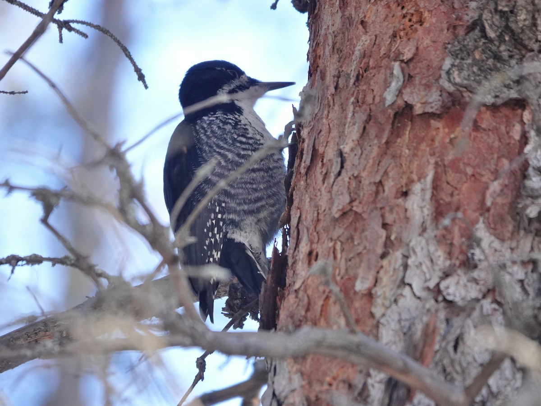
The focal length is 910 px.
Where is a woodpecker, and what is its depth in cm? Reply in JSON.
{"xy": [245, 195], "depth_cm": 58.7}
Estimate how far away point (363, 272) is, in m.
0.366
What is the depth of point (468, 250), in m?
0.358
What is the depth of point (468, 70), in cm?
37.8
